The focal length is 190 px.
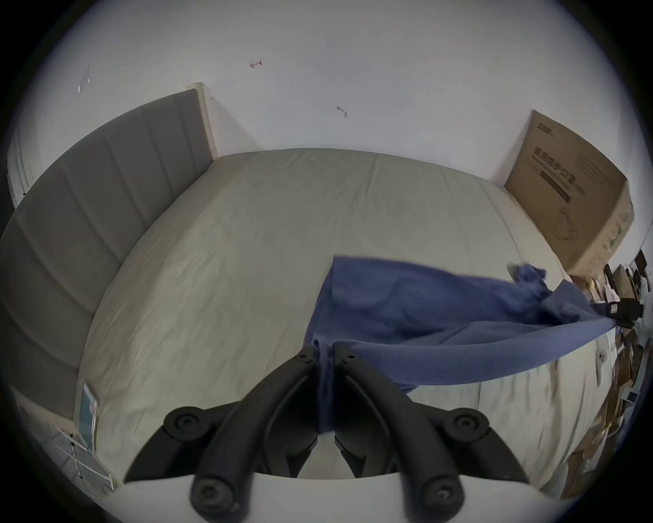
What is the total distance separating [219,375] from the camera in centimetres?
20.7

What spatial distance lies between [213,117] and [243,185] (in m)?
0.49

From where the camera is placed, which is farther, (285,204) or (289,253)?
(285,204)

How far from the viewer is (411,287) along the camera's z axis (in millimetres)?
289

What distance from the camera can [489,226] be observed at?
43.2 centimetres

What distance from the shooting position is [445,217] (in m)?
0.44

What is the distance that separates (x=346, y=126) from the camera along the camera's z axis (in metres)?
0.65

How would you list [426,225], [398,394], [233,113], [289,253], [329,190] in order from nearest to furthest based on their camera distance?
[398,394] → [289,253] → [426,225] → [329,190] → [233,113]

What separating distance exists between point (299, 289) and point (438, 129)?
2.748ft

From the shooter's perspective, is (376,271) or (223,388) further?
(376,271)

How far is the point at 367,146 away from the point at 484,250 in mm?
607

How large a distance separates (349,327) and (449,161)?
88.0cm

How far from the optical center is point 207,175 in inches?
23.54

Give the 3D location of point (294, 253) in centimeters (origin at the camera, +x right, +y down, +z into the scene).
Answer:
(-5.9, -1.7, 34.6)

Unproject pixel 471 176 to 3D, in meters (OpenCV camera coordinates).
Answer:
(0.673, -0.397, 0.676)

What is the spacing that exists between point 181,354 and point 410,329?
1.124 feet

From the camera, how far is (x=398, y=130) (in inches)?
25.01

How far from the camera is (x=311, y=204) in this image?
446 millimetres

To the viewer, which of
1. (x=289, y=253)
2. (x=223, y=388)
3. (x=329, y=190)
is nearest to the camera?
(x=223, y=388)

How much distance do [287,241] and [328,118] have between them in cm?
59.8

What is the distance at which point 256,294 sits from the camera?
290mm

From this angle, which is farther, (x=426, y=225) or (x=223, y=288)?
(x=426, y=225)

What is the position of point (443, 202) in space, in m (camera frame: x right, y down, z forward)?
(0.340, -0.174, 0.482)
